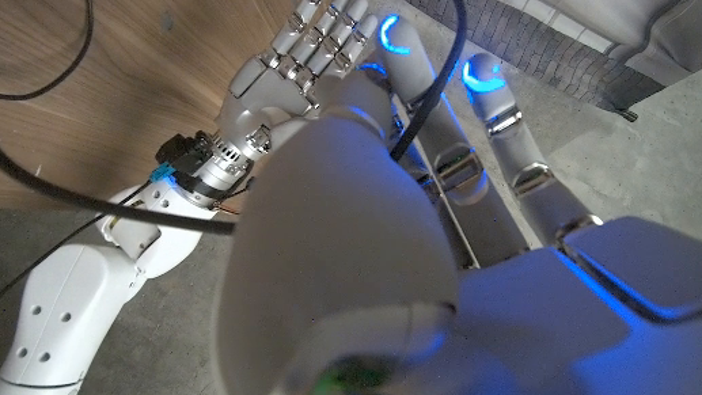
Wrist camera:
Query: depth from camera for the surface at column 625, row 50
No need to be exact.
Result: Maybe 24 in.
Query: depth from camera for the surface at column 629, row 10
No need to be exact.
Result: Maybe 21 in.
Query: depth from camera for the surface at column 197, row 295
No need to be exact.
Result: Maybe 35 in.
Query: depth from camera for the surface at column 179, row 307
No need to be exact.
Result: Maybe 35 in.
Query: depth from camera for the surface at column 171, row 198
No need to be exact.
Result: Maybe 13 in.
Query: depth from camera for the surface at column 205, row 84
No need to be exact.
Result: Maybe 21 in.
